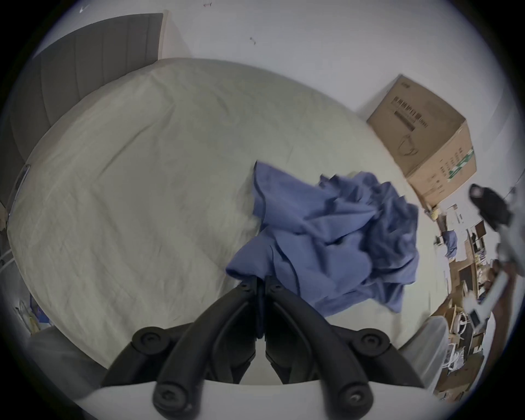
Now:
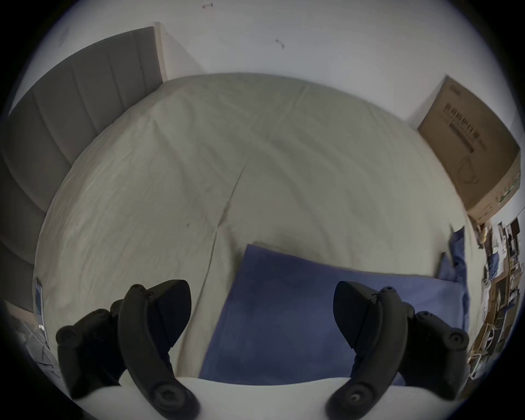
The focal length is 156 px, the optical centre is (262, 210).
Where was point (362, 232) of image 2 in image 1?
[258, 115]
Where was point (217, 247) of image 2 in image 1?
[179, 105]
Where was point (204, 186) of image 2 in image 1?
[180, 93]
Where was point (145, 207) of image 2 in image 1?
[147, 98]
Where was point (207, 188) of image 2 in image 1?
[181, 94]
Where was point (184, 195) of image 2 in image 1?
[169, 95]
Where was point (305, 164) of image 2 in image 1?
[235, 94]
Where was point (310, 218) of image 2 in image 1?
[228, 105]
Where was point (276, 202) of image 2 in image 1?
[212, 99]
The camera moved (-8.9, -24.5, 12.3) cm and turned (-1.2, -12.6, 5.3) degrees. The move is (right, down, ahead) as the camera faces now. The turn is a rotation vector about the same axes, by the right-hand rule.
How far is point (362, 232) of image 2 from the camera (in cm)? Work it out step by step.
Match in image 1: (258, 115)
Lens distortion: too large to triangulate
Depth ≈ 17.1 cm
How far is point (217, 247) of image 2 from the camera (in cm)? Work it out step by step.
Match in image 1: (179, 105)
Lens distortion: too large to triangulate
Depth ≈ 15.0 cm
